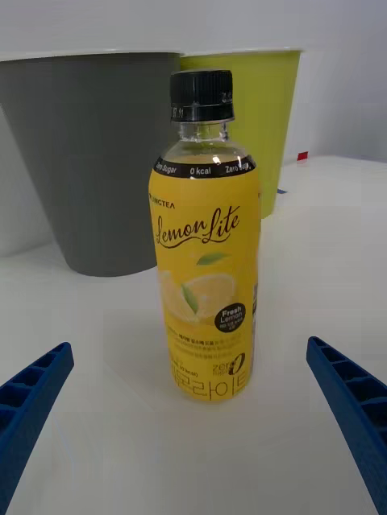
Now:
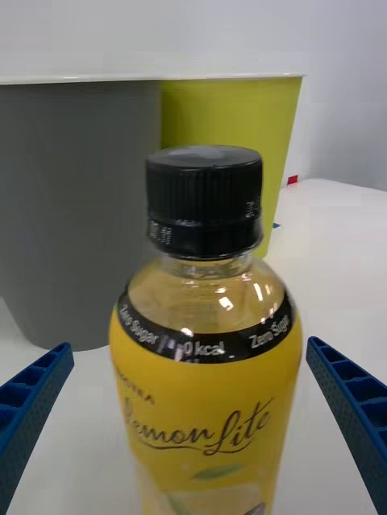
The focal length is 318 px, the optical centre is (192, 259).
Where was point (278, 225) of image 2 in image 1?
[285, 192]
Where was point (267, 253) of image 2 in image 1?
[272, 212]
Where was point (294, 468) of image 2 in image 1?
[278, 343]
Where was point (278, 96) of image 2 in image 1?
[278, 69]
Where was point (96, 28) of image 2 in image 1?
[126, 16]
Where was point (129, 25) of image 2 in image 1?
[153, 13]
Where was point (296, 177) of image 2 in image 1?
[306, 153]
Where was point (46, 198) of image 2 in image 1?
[94, 144]
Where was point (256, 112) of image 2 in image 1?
[259, 82]
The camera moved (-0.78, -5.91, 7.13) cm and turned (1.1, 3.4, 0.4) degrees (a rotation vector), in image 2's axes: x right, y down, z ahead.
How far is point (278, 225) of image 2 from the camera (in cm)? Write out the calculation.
Same point in image 1: (285, 192)
Lens distortion: small
With the camera's turn undone = (285, 192) rotated by (-1.1, -3.4, -0.4) degrees = (264, 199)
Shift in y = 199 - 225 = -26 px
Pixels from centre = 199 - 259 = -60 px
Depth = (focal length × move down - pixels from centre × move ahead) / shift = (318 × (-5.91) - (-60) × 7.13) / (-26) = (-1879.38 - (-427.8)) / (-26) = -1451.58 / (-26) = 55.8 cm
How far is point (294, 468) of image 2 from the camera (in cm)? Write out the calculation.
Same point in image 1: (278, 343)
Lens distortion: small
With the camera's turn undone = (278, 343) rotated by (-1.1, -3.4, -0.4) degrees = (259, 348)
Shift in y = 348 - 468 = -120 px
Pixels from centre = 348 - 259 = 89 px
Depth = (focal length × move down - pixels from centre × move ahead) / shift = (318 × (-5.91) - 89 × 7.13) / (-120) = (-1879.38 - 634.57) / (-120) = -2513.95 / (-120) = 20.9 cm
